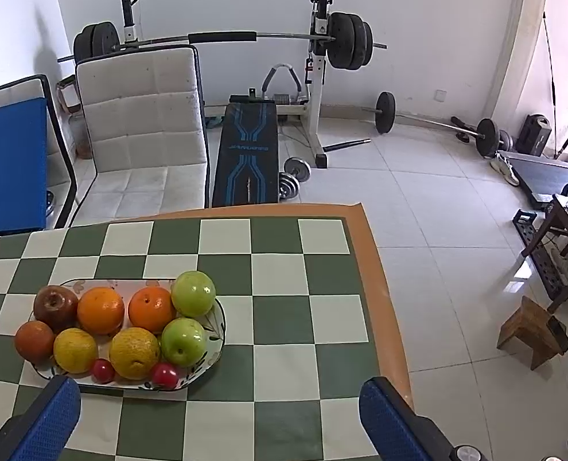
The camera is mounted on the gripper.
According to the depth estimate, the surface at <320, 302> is 19.1 in from the camera.
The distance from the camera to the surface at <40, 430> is 2.6 in.
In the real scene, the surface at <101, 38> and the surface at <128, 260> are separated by 58.5 in, point to point.
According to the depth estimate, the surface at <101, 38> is 54.7 in from the camera.
